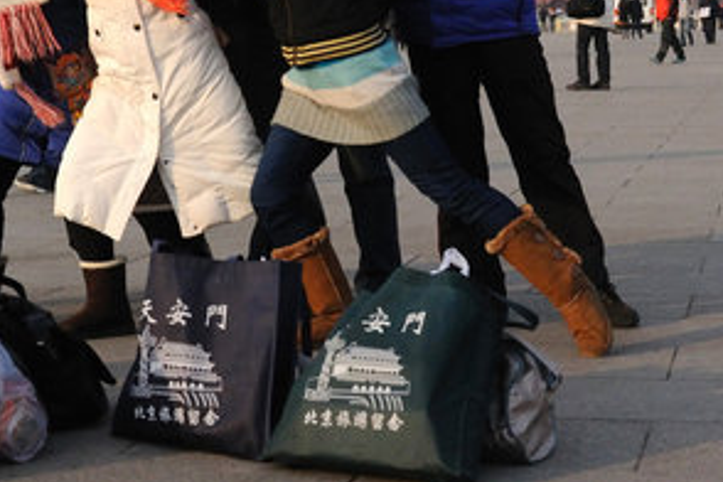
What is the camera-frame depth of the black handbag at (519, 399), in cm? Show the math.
Opposite edges: (519, 338), (506, 464)
Real span across the line of sight ≈ 23.8 cm
Span in pixels = √((519 - 506)² + (464 - 338)²) = 127 px
Focal length ≈ 1720 px
Distance = focal length · real span / span in pixels = 1720 · 23.8 / 127 = 322.3 cm
